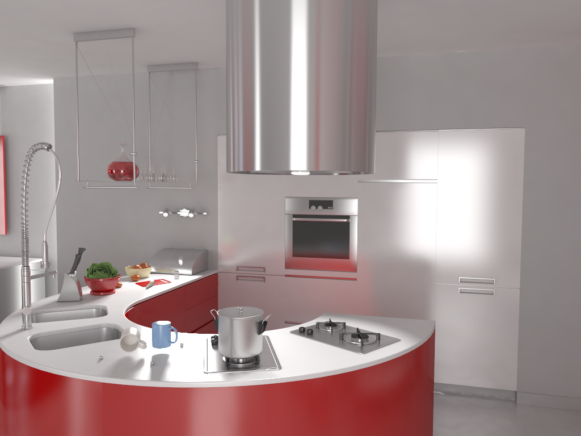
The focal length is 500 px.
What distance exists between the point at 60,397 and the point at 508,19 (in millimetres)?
3070

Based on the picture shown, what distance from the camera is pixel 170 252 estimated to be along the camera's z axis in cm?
428

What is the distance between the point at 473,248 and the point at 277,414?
7.92ft

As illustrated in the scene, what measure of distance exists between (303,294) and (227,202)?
1006 mm

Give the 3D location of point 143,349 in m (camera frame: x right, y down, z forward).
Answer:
(-0.64, 0.57, 2.19)

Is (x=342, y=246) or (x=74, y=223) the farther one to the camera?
(x=74, y=223)

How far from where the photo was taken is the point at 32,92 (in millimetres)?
5000

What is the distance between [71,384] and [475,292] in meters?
2.91

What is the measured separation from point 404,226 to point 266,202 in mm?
1135

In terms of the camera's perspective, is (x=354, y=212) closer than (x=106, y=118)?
Yes

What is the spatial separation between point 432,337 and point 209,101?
274 centimetres

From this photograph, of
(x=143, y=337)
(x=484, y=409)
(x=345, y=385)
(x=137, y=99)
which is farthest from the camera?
(x=137, y=99)

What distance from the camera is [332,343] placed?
2.28 metres

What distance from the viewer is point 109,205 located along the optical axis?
15.1ft

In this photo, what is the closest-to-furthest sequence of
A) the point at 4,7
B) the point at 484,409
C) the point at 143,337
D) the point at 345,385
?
the point at 345,385, the point at 143,337, the point at 4,7, the point at 484,409

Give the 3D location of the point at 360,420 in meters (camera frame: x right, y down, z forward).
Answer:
(0.28, 0.82, 2.04)

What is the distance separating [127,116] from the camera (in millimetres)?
4492

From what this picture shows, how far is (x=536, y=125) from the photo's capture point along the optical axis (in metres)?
3.61

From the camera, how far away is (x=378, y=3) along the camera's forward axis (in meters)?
2.76

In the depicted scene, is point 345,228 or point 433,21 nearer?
point 433,21

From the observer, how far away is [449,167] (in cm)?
378

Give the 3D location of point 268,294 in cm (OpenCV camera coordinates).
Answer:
(-18, 64, 422)

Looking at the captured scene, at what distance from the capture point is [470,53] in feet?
12.1
